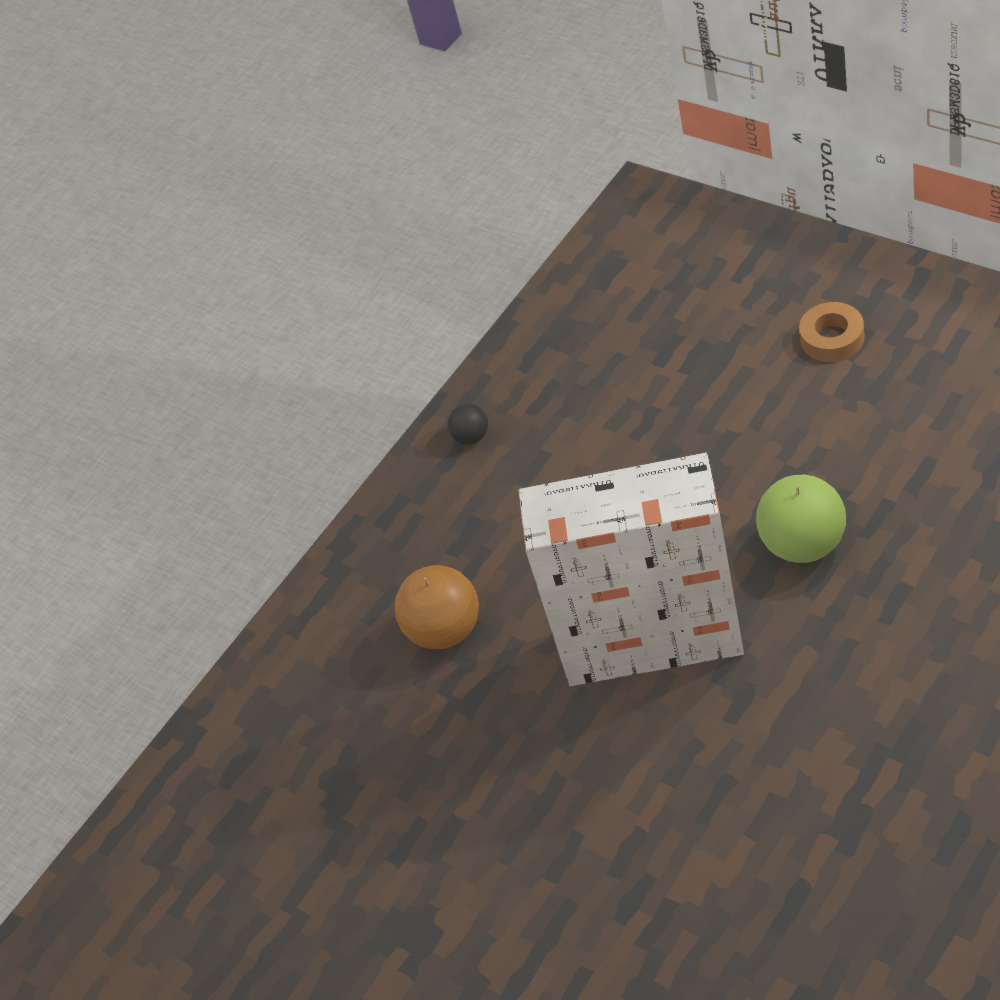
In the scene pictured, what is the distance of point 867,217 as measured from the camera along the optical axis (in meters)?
1.982

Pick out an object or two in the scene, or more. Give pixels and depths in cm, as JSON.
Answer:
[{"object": "ball", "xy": [467, 424], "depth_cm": 171.1}, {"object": "box", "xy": [632, 569], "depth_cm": 142.0}]

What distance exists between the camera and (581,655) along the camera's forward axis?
59.44 inches

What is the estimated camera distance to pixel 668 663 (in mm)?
1531

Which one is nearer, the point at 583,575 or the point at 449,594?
the point at 583,575

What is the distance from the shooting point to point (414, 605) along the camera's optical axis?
1.554 metres

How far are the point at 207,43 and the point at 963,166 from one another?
6.430ft

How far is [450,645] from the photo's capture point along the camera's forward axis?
5.157ft

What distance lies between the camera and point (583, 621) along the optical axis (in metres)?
1.471

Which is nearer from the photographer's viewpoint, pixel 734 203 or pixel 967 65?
pixel 967 65

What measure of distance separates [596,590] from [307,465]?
1.310 m

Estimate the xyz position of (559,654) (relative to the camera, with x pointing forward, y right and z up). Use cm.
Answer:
(150.6, 5.1, -13.2)

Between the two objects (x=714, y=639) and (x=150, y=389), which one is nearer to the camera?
(x=714, y=639)

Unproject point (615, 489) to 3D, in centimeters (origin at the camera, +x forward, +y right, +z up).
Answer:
(140.7, 9.2, 0.8)

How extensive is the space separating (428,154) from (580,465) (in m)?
1.504

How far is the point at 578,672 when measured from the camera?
1.530m

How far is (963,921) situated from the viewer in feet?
4.419

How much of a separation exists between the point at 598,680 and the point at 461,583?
14.8 centimetres
